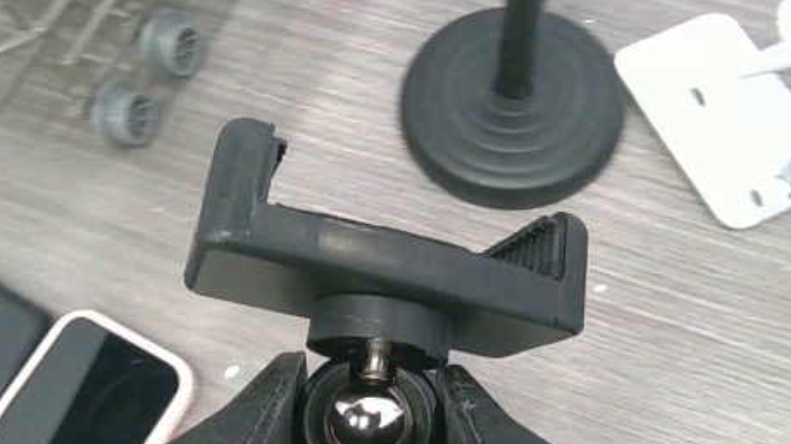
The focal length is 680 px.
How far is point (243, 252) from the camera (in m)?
0.113
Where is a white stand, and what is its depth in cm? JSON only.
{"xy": [733, 129], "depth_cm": 31.7}
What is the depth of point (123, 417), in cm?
29.7
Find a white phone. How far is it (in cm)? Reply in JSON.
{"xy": [100, 394], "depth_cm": 30.1}
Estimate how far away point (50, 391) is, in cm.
30.3
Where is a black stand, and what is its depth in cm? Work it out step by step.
Position in the image: (510, 93)
Edge pixels: (405, 78), (587, 32)
Size in pixels = √((587 - 405)² + (78 - 32)²) = 188 px
Actual size ≈ 9.3 cm
Distance = focal length × actual size / size in pixels = 680 × 9.3 / 188 = 33.6 cm
